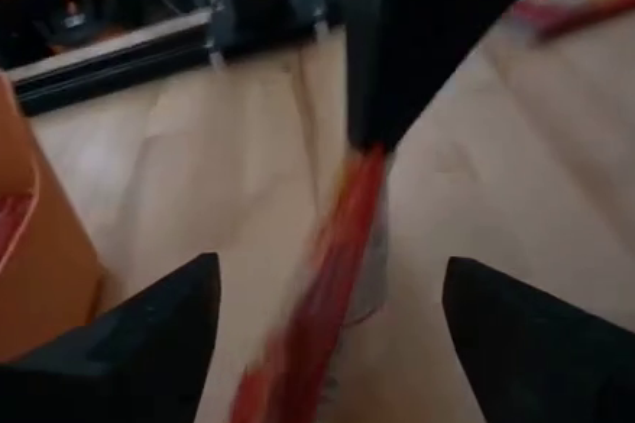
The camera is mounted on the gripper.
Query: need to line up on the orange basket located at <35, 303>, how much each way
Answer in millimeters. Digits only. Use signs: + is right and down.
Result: -123, 56
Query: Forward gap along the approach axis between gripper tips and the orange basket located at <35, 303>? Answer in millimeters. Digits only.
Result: 75
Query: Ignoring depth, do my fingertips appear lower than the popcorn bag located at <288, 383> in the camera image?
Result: no
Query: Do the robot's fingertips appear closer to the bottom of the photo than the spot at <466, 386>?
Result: no
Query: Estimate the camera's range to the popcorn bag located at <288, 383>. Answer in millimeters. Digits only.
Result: 104
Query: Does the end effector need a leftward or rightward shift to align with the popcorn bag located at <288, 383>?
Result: left
